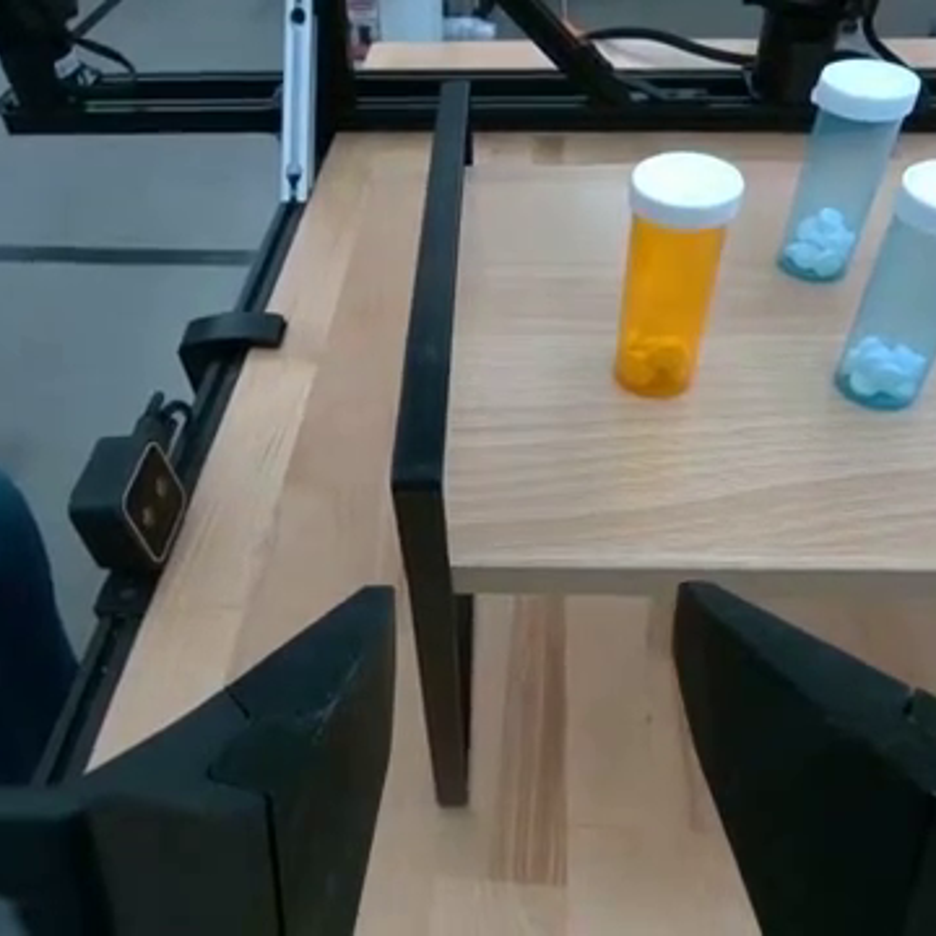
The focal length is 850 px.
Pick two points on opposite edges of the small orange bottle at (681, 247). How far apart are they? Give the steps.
Physical size: about 6.3 cm
Edge pixels: (669, 395), (689, 154)
Size in the image = sqrt((689 - 669)^2 + (395 - 154)^2) = 242 px
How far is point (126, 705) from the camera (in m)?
0.336
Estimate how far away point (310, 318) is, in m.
0.507
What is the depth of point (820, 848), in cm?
7.2
